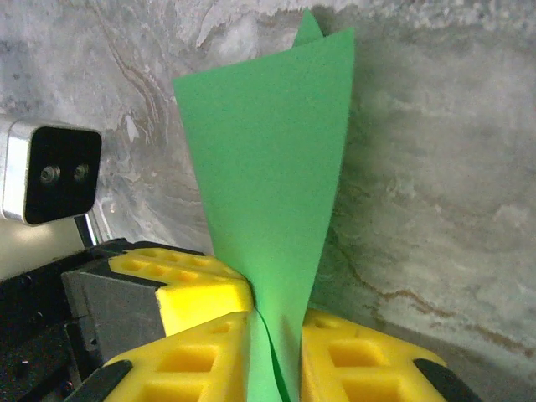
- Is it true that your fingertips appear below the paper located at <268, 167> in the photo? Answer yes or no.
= yes
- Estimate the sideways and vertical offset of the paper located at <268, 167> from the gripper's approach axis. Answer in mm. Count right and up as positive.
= (-1, 39)
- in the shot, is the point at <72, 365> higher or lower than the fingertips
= lower
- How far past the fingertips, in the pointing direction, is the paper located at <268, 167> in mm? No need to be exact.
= 25
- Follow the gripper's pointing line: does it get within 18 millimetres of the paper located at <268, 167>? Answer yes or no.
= no
